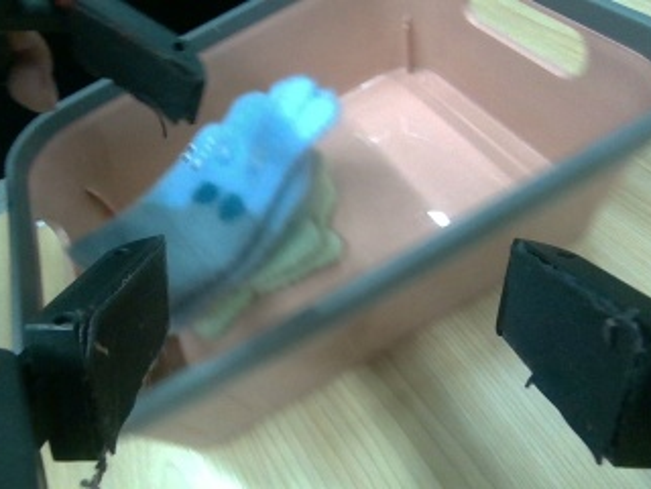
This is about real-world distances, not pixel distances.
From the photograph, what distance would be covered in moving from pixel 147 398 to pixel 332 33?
0.800 ft

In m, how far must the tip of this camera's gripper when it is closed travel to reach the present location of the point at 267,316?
0.129

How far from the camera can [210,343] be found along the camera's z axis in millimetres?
230

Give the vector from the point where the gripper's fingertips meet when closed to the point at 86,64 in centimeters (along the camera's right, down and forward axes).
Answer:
(-6.9, -6.1, 0.9)

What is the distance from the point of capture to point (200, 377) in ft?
0.433

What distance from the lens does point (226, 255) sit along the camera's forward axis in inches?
7.25

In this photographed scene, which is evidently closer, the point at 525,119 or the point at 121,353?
the point at 121,353

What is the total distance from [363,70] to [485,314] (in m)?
0.186

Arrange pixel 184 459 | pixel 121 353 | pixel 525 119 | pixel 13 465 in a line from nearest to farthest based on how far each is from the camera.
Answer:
1. pixel 13 465
2. pixel 121 353
3. pixel 184 459
4. pixel 525 119

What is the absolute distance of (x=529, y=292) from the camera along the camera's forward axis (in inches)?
3.18

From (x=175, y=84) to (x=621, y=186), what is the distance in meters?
0.229

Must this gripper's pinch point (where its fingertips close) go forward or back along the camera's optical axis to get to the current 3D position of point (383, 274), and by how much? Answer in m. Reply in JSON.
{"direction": "forward", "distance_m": 0.027}

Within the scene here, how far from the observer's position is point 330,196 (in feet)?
0.785

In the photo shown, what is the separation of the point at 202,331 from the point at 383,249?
10.7cm

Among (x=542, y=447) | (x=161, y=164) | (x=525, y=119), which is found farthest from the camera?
(x=161, y=164)

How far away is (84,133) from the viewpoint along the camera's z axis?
0.817ft

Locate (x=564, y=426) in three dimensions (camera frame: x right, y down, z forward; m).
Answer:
(0.096, 0.074, 0.186)

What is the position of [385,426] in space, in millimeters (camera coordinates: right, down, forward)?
(26, 81, 198)

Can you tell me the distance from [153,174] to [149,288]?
22.8 cm

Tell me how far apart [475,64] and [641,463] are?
24.7cm

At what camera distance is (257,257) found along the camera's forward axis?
0.190m

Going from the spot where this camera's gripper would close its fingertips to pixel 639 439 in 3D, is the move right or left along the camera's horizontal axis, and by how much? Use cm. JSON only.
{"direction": "right", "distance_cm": 4.1}

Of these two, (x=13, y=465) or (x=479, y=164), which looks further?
(x=479, y=164)

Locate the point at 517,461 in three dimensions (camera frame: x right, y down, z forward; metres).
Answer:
(0.076, 0.087, 0.182)

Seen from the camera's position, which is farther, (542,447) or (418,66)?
(418,66)

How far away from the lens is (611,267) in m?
0.217

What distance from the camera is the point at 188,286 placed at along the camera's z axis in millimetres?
182
